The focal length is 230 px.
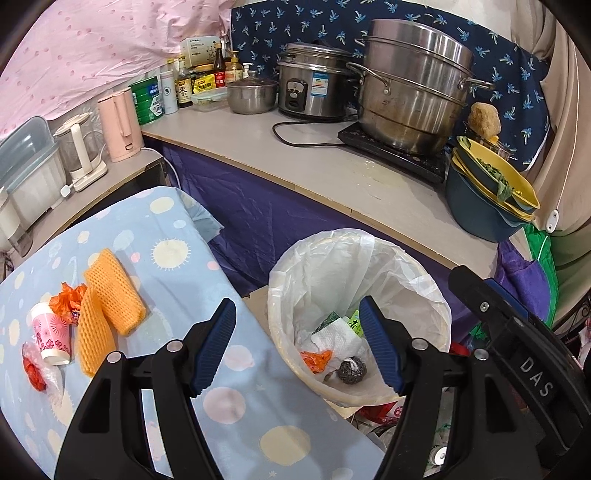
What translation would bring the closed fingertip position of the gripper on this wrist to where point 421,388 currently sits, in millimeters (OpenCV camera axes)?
(39, 11, -79)

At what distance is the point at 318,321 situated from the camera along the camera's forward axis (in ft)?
1.506

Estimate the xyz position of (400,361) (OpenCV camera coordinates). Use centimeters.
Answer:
(3.7, 4.3, 6.6)

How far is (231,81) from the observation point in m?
0.809

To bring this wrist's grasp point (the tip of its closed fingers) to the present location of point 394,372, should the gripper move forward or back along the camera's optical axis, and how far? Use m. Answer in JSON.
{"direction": "back", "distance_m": 0.064}

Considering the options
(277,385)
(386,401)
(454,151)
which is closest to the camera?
(386,401)

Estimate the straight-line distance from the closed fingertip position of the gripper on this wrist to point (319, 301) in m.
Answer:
0.313

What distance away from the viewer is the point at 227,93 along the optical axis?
65.9 cm

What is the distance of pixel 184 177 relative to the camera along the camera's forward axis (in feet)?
2.457

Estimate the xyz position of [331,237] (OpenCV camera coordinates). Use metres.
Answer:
(0.052, -0.003, 0.340)

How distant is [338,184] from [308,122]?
0.355m

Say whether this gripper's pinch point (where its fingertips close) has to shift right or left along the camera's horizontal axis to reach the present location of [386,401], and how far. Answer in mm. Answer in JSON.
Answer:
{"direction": "right", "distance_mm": 97}

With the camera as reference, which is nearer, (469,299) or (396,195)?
(469,299)

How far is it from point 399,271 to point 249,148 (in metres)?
0.416

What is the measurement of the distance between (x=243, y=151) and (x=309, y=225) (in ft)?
0.804

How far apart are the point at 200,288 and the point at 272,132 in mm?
467

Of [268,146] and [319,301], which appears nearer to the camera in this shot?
[319,301]

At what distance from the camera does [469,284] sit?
0.336 feet

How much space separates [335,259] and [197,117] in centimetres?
70.8

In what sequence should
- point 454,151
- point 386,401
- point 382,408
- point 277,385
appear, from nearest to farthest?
point 386,401 < point 277,385 < point 454,151 < point 382,408

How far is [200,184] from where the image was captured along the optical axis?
0.723m

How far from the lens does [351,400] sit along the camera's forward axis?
18.9cm

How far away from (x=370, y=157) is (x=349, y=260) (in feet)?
0.985

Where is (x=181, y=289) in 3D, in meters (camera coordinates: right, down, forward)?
(-0.162, 0.070, 0.287)

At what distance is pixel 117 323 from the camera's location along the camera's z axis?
218 millimetres

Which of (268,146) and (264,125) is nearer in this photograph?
(268,146)

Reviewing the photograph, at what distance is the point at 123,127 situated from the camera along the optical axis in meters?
0.492
